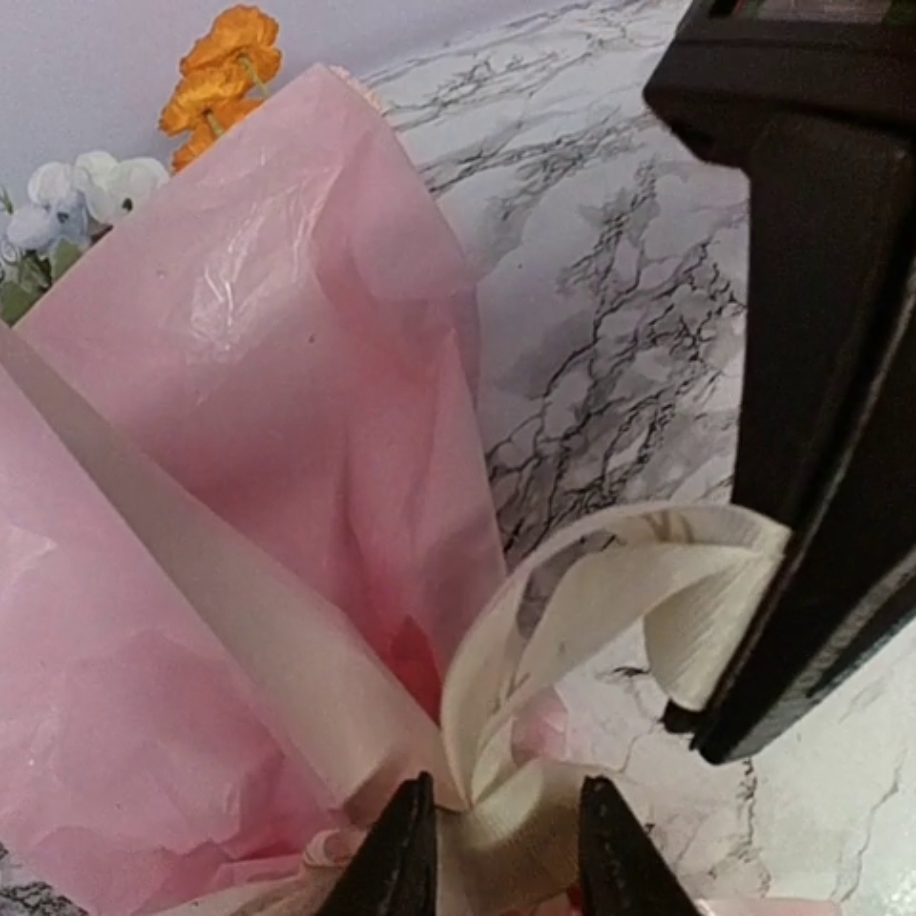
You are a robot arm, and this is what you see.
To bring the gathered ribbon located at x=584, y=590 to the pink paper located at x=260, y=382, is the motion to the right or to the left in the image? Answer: left
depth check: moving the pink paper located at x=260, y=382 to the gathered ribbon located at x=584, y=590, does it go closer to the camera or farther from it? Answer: closer
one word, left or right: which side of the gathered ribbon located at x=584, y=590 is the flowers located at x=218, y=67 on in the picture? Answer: left
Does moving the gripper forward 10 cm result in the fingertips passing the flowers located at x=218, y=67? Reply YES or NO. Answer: NO
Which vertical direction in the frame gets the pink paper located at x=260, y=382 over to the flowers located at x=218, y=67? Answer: up
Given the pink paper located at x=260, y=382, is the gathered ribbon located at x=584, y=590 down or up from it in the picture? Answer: down
